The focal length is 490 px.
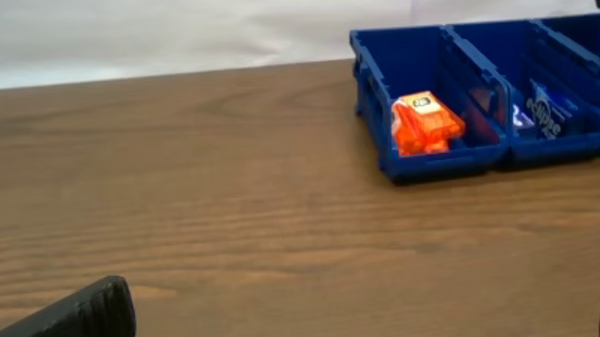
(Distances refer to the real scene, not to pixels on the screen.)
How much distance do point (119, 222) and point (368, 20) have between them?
1.191ft

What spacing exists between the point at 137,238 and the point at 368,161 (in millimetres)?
196

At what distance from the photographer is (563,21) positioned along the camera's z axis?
0.48 m

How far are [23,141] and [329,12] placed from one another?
0.35 m

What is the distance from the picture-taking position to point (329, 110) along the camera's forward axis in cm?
51.2

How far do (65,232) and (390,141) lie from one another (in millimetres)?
253

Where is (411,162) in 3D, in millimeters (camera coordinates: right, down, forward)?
(89, -5, 378)

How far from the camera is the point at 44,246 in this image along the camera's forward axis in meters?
0.38

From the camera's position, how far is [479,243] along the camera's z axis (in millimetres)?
340

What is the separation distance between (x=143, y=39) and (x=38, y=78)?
0.13 meters

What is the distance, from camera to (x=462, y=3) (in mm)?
575

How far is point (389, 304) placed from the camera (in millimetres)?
306

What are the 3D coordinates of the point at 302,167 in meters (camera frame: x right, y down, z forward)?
(0.003, -0.002, 0.431)

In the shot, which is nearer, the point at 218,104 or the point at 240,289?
the point at 240,289

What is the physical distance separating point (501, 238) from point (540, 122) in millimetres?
149

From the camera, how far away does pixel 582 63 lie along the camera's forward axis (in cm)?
40.1

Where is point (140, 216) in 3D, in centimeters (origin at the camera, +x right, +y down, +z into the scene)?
(-12.1, 3.6, 39.4)

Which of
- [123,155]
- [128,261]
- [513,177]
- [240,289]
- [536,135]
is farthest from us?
[123,155]

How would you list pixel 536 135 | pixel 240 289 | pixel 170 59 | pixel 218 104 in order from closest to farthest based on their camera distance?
1. pixel 240 289
2. pixel 536 135
3. pixel 218 104
4. pixel 170 59

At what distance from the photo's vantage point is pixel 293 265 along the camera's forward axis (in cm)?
33.9

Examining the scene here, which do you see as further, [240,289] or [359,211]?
[359,211]

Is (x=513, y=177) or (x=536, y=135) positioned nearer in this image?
(x=513, y=177)

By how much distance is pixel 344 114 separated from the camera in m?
0.50
